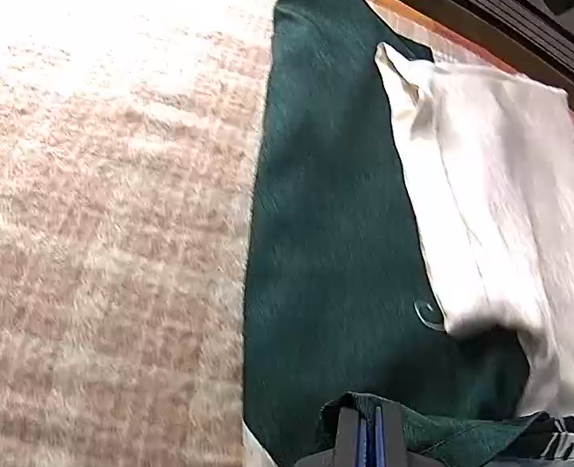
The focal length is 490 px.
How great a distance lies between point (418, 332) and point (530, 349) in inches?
2.09

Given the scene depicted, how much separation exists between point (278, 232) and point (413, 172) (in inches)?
3.65

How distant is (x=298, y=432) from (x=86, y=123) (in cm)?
15.8

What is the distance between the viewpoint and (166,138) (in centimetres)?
21.5

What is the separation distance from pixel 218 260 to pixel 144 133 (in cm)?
6.9

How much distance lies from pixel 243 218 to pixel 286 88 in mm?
85

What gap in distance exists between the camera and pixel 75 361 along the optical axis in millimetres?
154

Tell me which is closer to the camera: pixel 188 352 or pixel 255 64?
pixel 188 352

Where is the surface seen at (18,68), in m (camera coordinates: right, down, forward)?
(-0.134, -0.084, 0.206)

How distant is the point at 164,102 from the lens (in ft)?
0.740

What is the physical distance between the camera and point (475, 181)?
256 mm

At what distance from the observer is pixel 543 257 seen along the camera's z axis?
10.52 inches

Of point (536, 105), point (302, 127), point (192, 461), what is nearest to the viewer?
point (192, 461)

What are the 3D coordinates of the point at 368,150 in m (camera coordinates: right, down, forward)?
(0.042, -0.044, 0.254)

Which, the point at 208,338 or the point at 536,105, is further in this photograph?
the point at 536,105

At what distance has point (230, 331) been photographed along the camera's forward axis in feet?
0.593

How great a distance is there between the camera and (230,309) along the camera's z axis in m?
0.185

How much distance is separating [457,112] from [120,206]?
21.6 centimetres

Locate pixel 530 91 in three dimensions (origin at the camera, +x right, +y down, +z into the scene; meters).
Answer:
(0.197, -0.125, 0.361)

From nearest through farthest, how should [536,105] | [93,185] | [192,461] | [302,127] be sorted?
[192,461]
[93,185]
[302,127]
[536,105]

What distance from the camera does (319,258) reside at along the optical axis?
8.15 inches

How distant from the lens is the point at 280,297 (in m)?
0.191

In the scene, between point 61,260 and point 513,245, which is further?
point 513,245
